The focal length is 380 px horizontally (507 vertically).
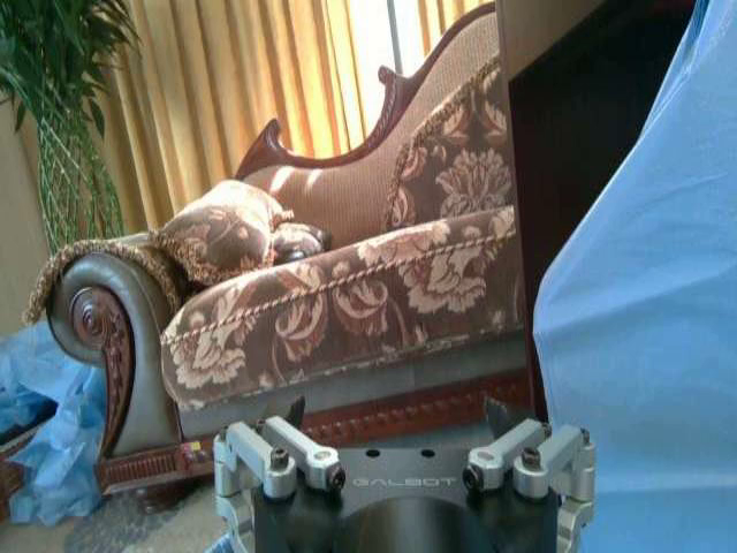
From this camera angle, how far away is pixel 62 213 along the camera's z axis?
1780mm

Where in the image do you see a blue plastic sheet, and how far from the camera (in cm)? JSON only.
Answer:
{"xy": [644, 347], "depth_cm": 18.7}

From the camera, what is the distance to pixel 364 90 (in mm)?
2360

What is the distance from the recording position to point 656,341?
18.5cm

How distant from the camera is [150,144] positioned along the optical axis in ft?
8.293

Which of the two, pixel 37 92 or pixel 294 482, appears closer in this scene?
pixel 294 482

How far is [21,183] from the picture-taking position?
85.39 inches

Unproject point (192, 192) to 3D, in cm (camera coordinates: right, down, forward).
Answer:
(-122.0, -45.6, 253.6)

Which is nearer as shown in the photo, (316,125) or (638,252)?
(638,252)

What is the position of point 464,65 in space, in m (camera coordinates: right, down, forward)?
(0.431, -0.763, 1.748)

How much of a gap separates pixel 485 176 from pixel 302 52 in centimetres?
149.4

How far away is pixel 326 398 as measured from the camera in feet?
3.374

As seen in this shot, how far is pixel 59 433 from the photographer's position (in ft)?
3.952

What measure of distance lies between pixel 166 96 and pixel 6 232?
41.39 inches

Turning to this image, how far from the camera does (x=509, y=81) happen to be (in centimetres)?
53.8

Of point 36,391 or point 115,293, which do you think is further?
point 36,391

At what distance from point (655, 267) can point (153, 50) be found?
2.902m

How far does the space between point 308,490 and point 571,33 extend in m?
0.438
